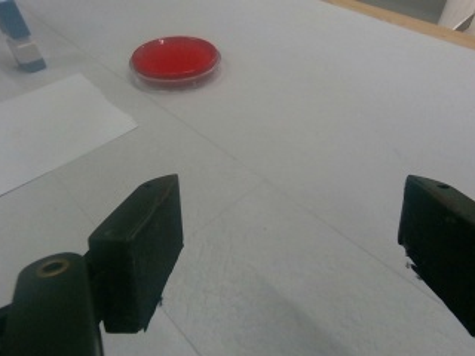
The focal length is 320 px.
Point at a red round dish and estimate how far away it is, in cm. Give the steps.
Pixel: (175, 61)
Endpoints: (131, 60), (218, 60)
Span in pixels = 218 - 131 = 87 px
True span: about 7.5 cm
Depth = focal length * true span / span in pixels = 320 * 7.5 / 87 = 27.6 cm
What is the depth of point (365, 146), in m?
0.228
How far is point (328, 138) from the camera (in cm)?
23.3
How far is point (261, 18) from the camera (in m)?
0.386
